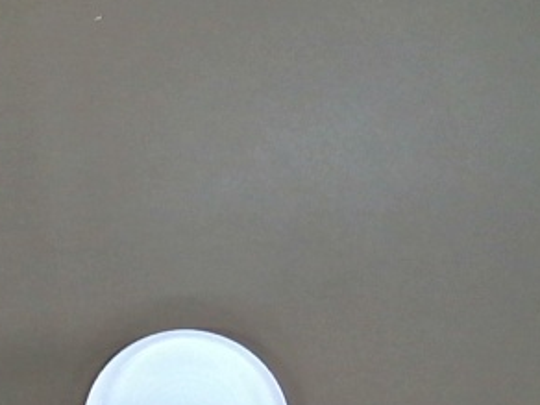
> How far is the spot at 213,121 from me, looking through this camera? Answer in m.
~0.64 m
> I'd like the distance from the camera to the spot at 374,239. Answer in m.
~0.64 m
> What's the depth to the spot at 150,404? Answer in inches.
~24 in
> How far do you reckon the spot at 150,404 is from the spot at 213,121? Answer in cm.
~26 cm
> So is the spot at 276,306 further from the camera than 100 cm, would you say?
no
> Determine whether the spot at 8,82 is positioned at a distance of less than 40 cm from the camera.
no
